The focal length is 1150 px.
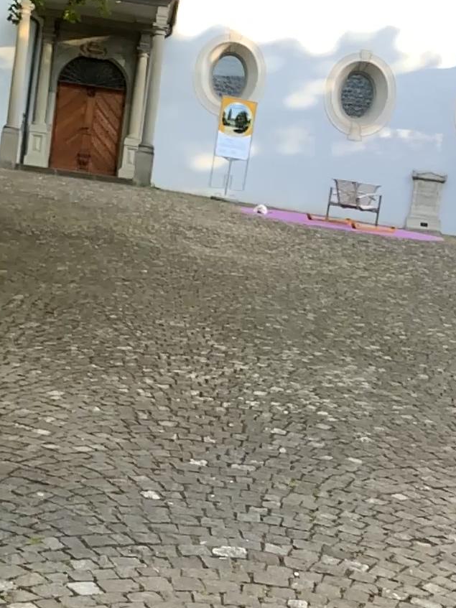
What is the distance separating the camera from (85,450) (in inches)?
179

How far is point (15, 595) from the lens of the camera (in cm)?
298

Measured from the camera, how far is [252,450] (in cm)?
490

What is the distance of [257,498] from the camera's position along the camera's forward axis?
421 centimetres

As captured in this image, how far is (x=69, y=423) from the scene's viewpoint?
4.90 meters
